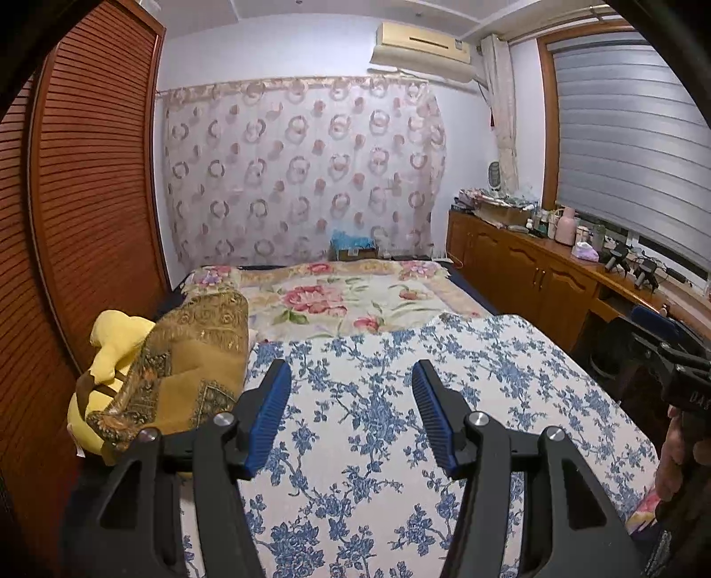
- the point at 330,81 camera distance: 1.56 m
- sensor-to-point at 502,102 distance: 1.51 m
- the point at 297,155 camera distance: 1.78 m
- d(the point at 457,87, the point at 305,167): 1.50 m
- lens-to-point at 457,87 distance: 1.71 m
